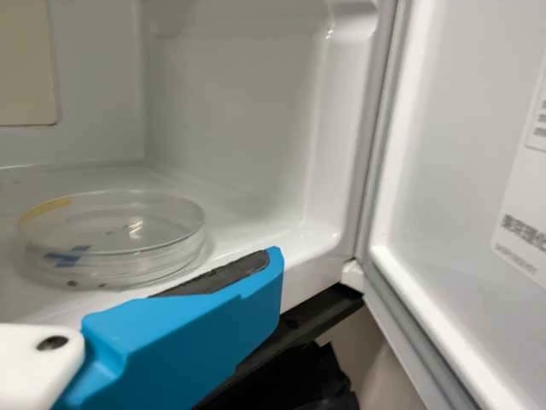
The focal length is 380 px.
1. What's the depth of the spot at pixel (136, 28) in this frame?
Depth: 33.0 centimetres.
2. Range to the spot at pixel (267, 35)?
Maybe 25.2 centimetres.
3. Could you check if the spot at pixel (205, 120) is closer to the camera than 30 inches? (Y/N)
Y
